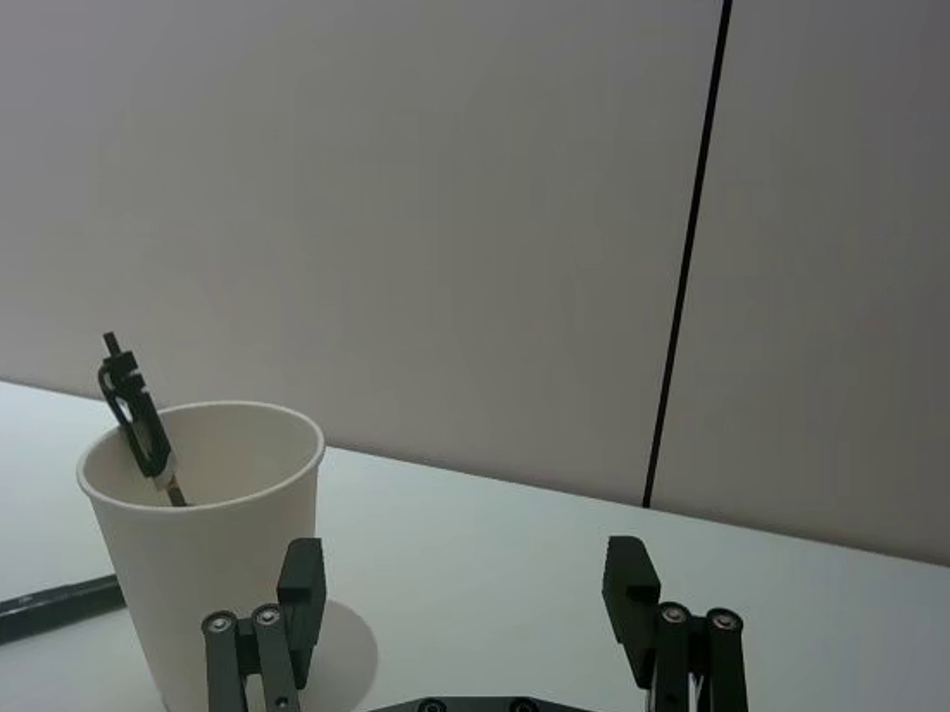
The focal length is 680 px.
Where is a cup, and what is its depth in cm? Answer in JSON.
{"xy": [197, 552], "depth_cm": 22.3}
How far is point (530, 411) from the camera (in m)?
0.452
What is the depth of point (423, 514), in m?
0.435
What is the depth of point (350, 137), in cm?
42.2
